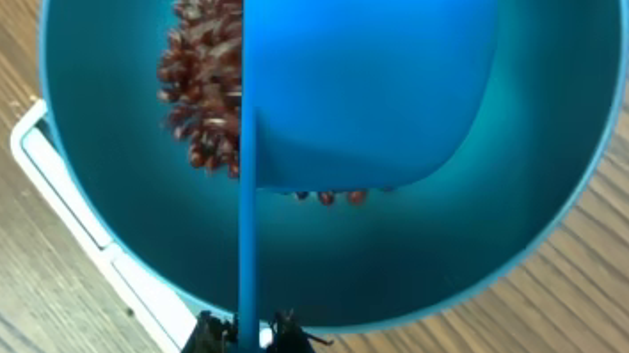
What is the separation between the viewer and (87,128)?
0.602 feet

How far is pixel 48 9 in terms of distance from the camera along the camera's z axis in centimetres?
16.9

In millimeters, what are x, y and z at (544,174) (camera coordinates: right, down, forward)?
(65, -1, 170)

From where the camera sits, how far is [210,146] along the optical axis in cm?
21.9

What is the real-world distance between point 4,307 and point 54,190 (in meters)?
0.07

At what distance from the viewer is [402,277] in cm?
18.3

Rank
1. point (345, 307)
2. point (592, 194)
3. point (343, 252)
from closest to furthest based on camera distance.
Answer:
point (345, 307) < point (343, 252) < point (592, 194)

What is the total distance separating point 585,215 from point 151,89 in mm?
187

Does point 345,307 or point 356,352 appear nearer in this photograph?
point 345,307

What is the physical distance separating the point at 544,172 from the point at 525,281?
0.10 metres

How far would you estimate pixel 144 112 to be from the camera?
0.21m

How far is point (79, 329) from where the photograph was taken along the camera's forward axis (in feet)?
0.93

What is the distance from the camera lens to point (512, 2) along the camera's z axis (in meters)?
0.19

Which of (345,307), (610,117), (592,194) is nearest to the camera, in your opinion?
(610,117)

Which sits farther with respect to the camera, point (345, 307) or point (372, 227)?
point (372, 227)

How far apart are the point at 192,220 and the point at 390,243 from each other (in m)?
0.07

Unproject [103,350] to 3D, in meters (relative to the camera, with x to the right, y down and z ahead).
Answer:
(-0.105, 0.086, 0.284)

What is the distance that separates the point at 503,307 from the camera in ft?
0.86

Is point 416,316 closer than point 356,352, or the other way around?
point 416,316

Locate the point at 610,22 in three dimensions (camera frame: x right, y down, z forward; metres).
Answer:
(0.076, -0.040, 0.153)

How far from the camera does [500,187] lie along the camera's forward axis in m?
0.19

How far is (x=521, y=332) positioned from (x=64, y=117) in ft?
0.68

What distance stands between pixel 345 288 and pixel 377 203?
0.05 metres
